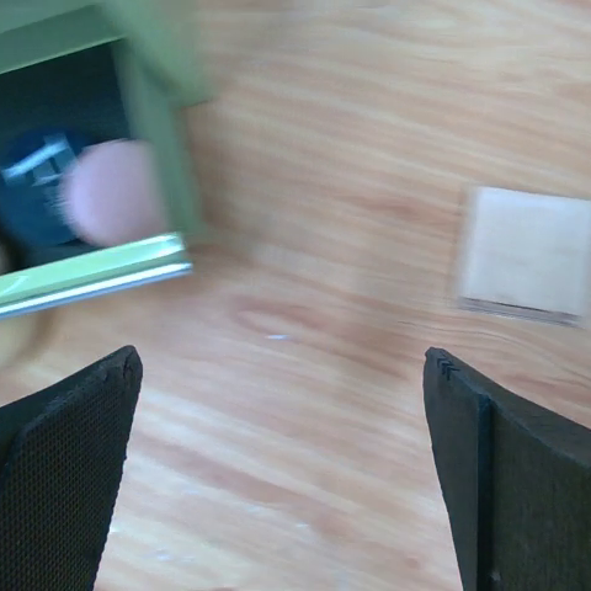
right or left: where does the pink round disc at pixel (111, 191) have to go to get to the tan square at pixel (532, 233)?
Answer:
Right
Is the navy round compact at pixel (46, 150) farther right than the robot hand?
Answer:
No
